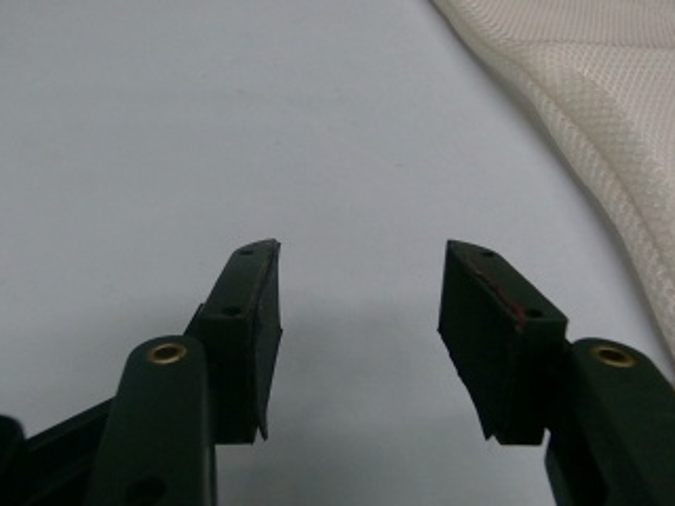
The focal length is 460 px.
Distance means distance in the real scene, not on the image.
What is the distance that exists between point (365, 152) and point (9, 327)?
14.3cm

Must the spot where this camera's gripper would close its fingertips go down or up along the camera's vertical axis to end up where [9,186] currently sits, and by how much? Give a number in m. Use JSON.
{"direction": "up", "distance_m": 0.031}

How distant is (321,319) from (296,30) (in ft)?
0.592

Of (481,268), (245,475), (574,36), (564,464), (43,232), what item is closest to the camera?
(564,464)

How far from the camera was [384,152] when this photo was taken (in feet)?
0.655

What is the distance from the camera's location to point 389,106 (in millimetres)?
222

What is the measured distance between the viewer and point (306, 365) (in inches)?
5.28

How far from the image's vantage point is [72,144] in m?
0.171

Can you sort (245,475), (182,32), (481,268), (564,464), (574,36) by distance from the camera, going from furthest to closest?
(574,36) → (182,32) → (245,475) → (481,268) → (564,464)

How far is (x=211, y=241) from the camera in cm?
15.5

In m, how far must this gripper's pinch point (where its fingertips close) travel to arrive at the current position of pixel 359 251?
0.050

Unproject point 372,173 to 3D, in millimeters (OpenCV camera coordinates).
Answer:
(14, -33, 190)

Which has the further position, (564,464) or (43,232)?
(43,232)

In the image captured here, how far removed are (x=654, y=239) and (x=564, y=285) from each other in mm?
50

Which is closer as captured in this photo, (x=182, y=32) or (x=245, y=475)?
(x=245, y=475)

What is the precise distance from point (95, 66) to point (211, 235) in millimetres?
112

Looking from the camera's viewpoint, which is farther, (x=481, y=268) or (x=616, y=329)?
(x=616, y=329)

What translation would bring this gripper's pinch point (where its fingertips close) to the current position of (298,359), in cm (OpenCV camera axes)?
(-1.6, 2.4, 2.1)

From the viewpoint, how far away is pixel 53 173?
0.160m

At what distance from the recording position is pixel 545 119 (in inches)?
8.83

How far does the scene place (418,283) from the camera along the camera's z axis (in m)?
0.160

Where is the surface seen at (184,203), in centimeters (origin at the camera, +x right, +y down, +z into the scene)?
(-5.5, -1.8, 16.3)

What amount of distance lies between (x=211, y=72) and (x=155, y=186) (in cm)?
7.8

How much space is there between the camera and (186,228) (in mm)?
157

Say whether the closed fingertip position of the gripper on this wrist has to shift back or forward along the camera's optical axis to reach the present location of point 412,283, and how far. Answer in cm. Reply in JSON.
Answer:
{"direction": "forward", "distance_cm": 4.6}

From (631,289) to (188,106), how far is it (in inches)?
7.60

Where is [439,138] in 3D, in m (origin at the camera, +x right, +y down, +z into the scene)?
(0.047, -0.053, 0.213)
